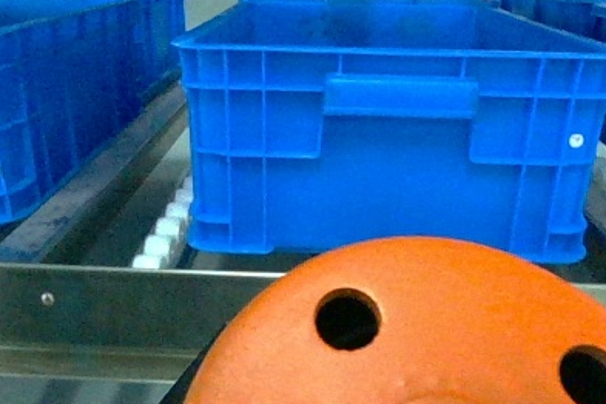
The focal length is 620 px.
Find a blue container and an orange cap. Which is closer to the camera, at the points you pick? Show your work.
Blue container: pixel (353, 119), depth ≈ 43.8 cm
Orange cap: pixel (421, 397), depth ≈ 7.1 cm
Compare the depths: 7.1 < 43.8
Closer to the camera: orange cap
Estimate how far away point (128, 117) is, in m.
0.82
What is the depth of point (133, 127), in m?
0.77
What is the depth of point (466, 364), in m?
0.07
